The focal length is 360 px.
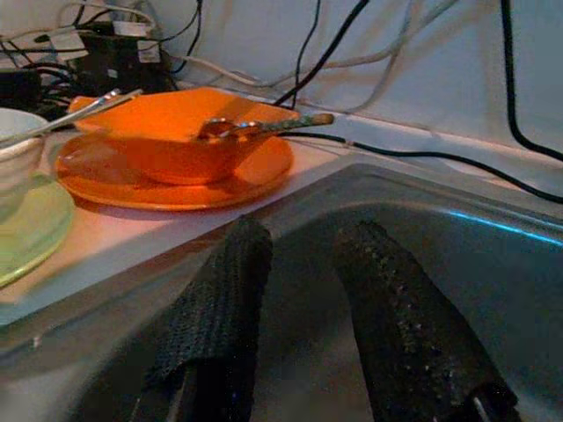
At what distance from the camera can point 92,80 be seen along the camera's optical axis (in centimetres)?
59.9

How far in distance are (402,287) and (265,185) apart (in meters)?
0.25

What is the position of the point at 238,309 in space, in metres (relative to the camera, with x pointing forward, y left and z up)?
(0.068, 0.008, -0.020)

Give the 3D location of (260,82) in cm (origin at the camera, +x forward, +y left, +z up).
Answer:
(51.8, 2.7, 18.3)

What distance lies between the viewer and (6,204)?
0.668 feet

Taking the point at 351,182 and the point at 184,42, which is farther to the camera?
the point at 184,42

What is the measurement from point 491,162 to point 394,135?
0.11 m

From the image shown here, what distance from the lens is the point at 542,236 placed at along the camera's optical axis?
27.7 centimetres

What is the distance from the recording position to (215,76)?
0.58 m

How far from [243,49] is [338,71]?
171 millimetres

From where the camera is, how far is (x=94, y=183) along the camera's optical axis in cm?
29.3

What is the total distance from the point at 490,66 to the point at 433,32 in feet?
0.21

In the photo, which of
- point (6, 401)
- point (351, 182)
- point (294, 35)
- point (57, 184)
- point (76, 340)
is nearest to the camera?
point (6, 401)

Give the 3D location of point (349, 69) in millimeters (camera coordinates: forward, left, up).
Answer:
(421, -86, 164)

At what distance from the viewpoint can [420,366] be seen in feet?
0.20

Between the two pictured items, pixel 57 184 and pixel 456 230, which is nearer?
pixel 57 184

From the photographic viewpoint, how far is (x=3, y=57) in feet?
2.08

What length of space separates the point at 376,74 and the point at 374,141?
79 mm

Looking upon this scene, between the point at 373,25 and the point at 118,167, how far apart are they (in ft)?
1.01

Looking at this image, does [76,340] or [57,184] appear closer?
[76,340]

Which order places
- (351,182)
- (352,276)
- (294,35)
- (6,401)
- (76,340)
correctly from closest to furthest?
(352,276)
(6,401)
(76,340)
(351,182)
(294,35)

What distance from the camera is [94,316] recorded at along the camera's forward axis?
173mm

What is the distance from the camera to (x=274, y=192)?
0.32m
